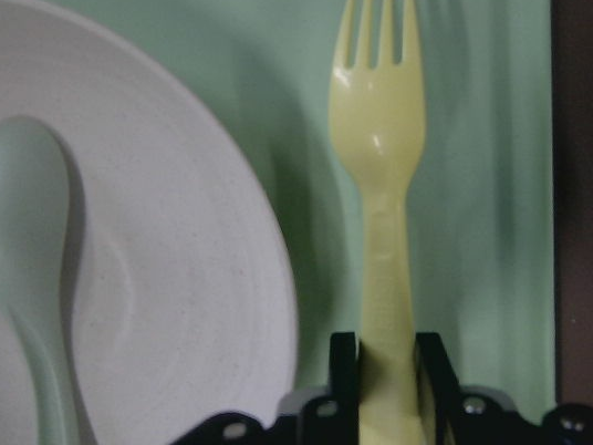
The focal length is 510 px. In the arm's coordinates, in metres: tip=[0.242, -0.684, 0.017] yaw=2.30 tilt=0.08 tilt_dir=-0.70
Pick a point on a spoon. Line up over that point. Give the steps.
Spoon: pixel (29, 168)
Where the gripper would land: (385, 366)
Error right in the picture ≈ -0.118 m
Error up in the picture ≈ 0.063 m
Picture right, in the arm's axes = (cos(yaw), sin(yaw)) = (cos(2.30), sin(2.30)) = (-0.666, 0.746)
Picture up, in the arm's axes = (-sin(yaw), cos(yaw)) = (-0.746, -0.666)
Move = error right × picture right + error up × picture up = -0.118 × (-0.666, 0.746) + 0.063 × (-0.746, -0.666) = (0.032, -0.130) m
New position = tip + move = (0.242, -0.684) + (0.032, -0.130) = (0.274, -0.814) m
Length of the move = √(0.032² + (-0.130)²) = 0.134 m
Lined up before the move (within 0.02 m)? 0.134 ≥ 0.02, so no
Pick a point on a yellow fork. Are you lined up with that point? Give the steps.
Yellow fork: pixel (375, 110)
Where the gripper would land: (385, 366)
Error right in the picture ≈ -0.002 m
Error up in the picture ≈ 0.079 m
Picture right, in the arm's axes = (cos(yaw), sin(yaw)) = (cos(2.30), sin(2.30)) = (-0.666, 0.746)
Picture up, in the arm's axes = (-sin(yaw), cos(yaw)) = (-0.746, -0.666)
Move = error right × picture right + error up × picture up = -0.002 × (-0.666, 0.746) + 0.079 × (-0.746, -0.666) = (-0.058, -0.054) m
New position = tip + move = (0.242, -0.684) + (-0.058, -0.054) = (0.184, -0.738) m
Length of the move = √((-0.058)² + (-0.054)²) = 0.079 m
Lined up (within 0.02 m)? 0.079 ≥ 0.02, so no
